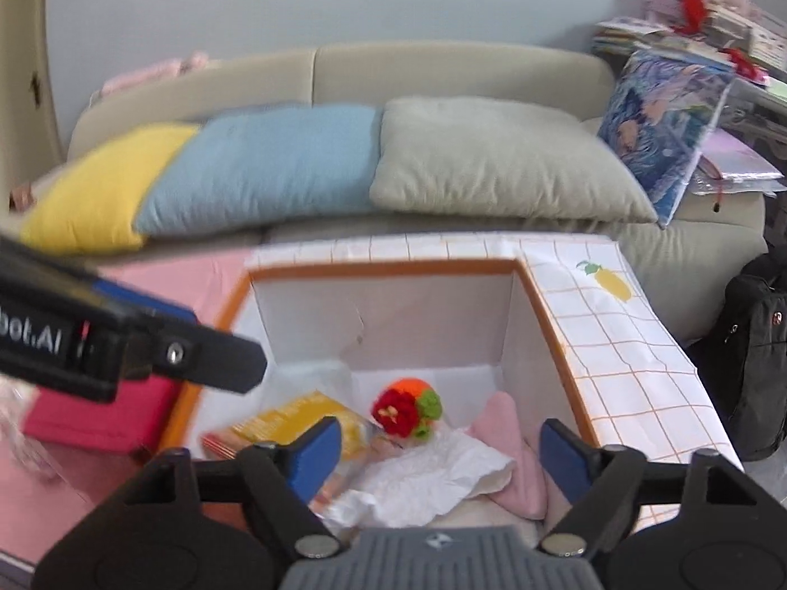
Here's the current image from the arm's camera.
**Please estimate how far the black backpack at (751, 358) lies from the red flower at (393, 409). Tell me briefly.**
About 0.677 m, straight-line.

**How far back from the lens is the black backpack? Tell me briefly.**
Close to 0.608 m.

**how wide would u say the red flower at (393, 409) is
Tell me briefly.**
My estimate is 0.033 m.

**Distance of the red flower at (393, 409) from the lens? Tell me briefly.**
The depth is 0.284 m.

